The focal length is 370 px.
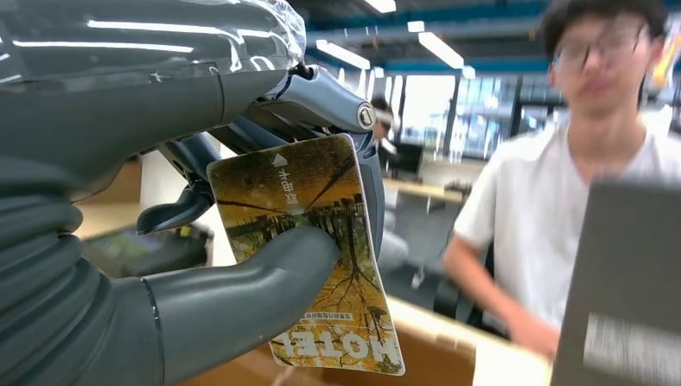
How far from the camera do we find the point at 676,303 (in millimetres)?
181

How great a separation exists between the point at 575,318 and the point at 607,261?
1.52 inches

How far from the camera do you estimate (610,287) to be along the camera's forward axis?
195mm

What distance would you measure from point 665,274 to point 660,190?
0.042 m

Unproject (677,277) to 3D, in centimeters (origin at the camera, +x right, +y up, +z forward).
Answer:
(16.2, -4.0, 17.9)

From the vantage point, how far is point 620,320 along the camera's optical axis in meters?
0.197

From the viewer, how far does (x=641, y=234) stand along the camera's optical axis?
183mm

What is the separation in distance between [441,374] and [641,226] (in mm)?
123

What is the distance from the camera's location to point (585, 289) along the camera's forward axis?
202mm

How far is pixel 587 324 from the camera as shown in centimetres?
20.6

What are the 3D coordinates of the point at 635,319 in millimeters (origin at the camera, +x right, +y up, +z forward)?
(153, -66, 192)

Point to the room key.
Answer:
(356, 246)

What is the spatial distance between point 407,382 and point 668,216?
0.152m

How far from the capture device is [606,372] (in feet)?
0.680

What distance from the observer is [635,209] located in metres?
0.182
